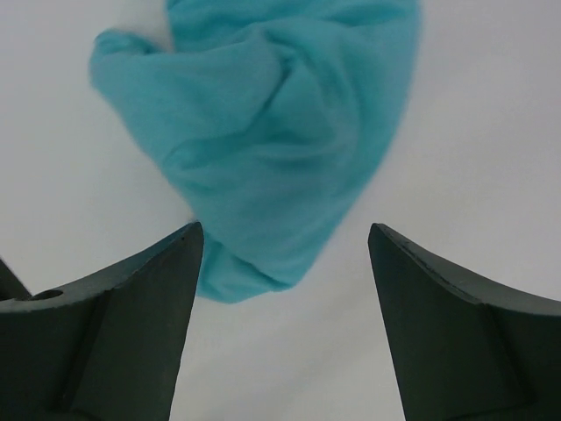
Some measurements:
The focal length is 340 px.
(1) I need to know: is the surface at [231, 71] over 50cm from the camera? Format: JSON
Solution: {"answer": false}
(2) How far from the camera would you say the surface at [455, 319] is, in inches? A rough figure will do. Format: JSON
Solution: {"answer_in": 4}
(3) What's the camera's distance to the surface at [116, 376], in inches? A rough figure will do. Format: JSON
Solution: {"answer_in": 3}
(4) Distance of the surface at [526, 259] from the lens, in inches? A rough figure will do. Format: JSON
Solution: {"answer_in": 13}
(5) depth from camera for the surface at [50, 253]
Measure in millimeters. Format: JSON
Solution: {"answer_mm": 275}
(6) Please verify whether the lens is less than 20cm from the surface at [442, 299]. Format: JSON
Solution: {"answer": true}
